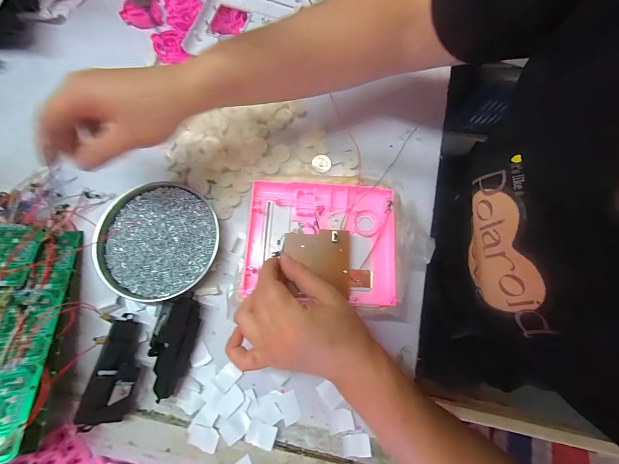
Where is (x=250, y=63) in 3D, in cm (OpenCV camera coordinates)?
(-5.1, -14.7, 24.0)

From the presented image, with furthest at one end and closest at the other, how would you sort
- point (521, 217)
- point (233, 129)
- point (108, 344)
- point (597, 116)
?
point (233, 129) → point (108, 344) → point (597, 116) → point (521, 217)

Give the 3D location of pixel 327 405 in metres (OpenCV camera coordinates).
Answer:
(0.020, 0.192, 0.304)

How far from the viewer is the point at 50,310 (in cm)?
27.6

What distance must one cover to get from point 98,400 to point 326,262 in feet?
0.84

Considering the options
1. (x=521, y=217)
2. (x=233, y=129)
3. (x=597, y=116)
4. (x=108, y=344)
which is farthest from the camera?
(x=233, y=129)

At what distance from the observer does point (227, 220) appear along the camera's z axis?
0.34m

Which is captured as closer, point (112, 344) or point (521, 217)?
point (521, 217)

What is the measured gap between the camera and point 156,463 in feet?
0.90

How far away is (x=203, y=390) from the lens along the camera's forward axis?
0.976 feet

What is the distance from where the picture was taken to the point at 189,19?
0.40 m

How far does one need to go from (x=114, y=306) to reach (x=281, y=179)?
0.24 metres

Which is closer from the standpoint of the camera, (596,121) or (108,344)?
(596,121)

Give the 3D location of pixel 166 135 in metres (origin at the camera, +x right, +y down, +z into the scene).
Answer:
(-0.124, -0.084, 0.239)

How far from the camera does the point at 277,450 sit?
0.28 metres

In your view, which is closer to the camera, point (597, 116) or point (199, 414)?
point (597, 116)

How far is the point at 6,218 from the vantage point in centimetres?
30.0

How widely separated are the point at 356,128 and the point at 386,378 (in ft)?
1.02

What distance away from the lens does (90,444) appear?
277 mm

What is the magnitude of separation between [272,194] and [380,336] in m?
0.21

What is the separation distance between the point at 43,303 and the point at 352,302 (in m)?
0.31

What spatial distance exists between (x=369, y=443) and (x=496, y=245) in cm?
24.2

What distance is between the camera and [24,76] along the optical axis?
0.39 meters
